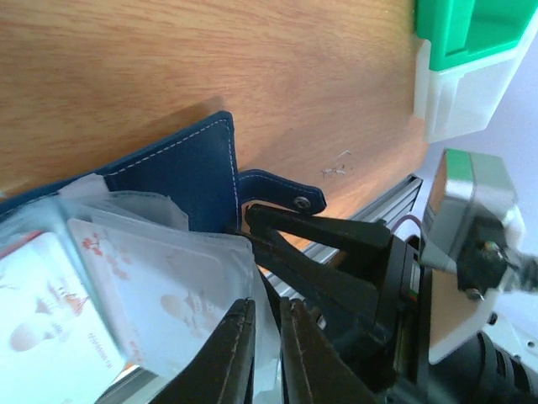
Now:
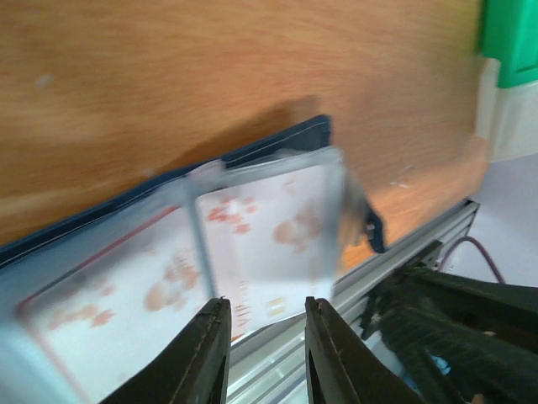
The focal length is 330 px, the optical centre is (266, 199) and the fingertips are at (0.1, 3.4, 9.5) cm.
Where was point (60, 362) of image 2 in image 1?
out of view
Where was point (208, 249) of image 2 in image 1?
[91, 277]
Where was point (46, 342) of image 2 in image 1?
out of view
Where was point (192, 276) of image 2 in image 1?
[76, 304]
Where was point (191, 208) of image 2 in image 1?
[64, 228]
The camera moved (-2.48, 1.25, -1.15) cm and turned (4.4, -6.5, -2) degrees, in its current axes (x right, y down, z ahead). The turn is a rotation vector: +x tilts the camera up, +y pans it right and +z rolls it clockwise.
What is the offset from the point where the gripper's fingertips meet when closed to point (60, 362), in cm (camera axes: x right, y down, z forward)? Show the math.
Same point in image 1: out of view, so can't triangulate
Estimated depth ≈ 9.8 cm
Right of the camera = (x - centre x) * depth / focal length = (60 - 266) * 9.8 / 330 = -6.1 cm
Down from the camera = (y - centre y) * depth / focal length = (362 - 199) * 9.8 / 330 = 4.8 cm
Offset = (right, down, depth) - fingertips = (-6.1, 4.8, 9.8) - (0.1, 3.4, 9.5) = (-6.2, 1.4, 0.3) cm
If I closed now, would that point be between the fingertips? no
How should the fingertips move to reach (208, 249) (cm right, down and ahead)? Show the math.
Same point in image 1: (91, 277)
Lens distortion: small
Without the rotation = (91, 277) rotated by (-4.4, 6.5, 2) degrees = (131, 294)
Disparity in x = 131 - 208 = -77 px
Pixels from centre = 131 - 266 = -135 px
Depth = (focal length * move right - pixels from centre * move ahead) / disparity = (330 * (-2.48) - (-135) * (-1.15)) / (-77) = (-818.4 - 155.25) / (-77) = -973.65 / (-77) = 12.6 cm
Right of the camera = (x - centre x) * depth / focal length = (208 - 266) * 12.6 / 330 = -2.2 cm
Down from the camera = (y - centre y) * depth / focal length = (249 - 199) * 12.6 / 330 = 1.9 cm
Offset = (right, down, depth) - fingertips = (-2.2, 1.9, 12.6) - (0.1, 3.4, 9.5) = (-2.3, -1.5, 3.1) cm
If I closed now, would that point be between the fingertips? no
